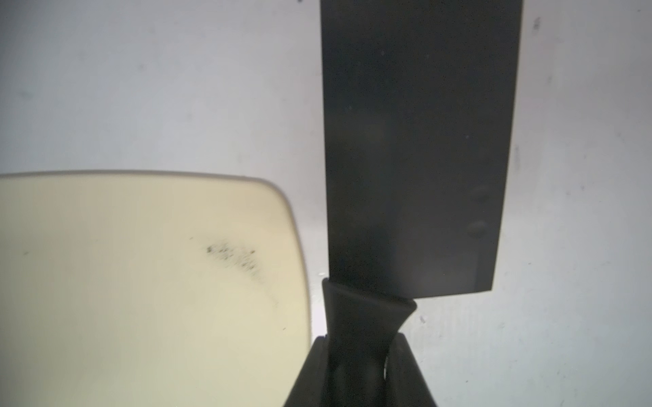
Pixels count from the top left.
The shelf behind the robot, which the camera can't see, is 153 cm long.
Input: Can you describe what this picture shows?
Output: A dark gripper points at a flat black item lying on a pale, speckled surface, with a cream-coloured object with a rounded corner to the left.
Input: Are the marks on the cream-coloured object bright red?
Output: No, the marks on it are dark.
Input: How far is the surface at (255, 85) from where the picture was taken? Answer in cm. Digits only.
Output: 14.8
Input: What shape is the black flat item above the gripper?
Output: It is roughly a long rectangle.
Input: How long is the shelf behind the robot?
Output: 153 cm
